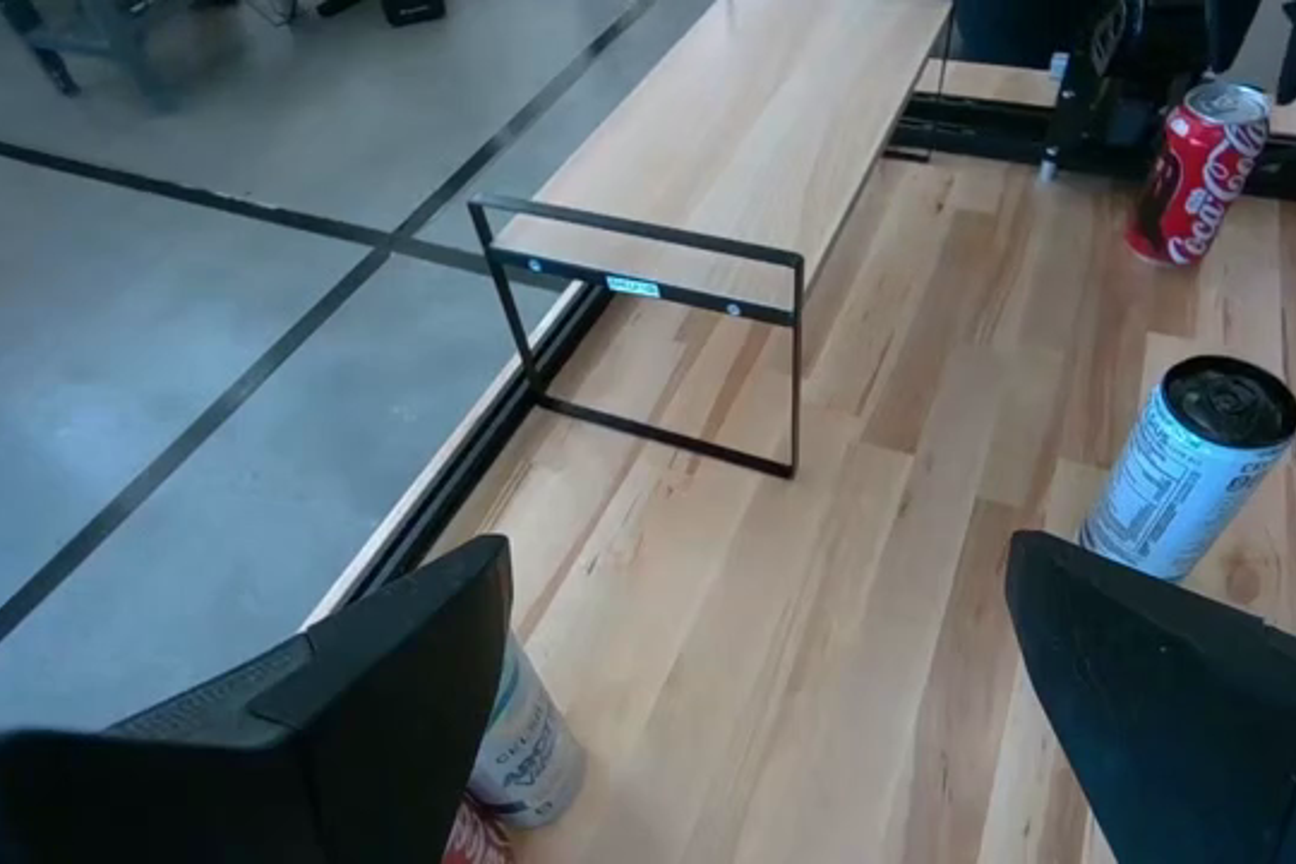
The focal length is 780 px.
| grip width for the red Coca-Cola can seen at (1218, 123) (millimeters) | 63 |
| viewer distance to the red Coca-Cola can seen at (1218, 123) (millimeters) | 533 |
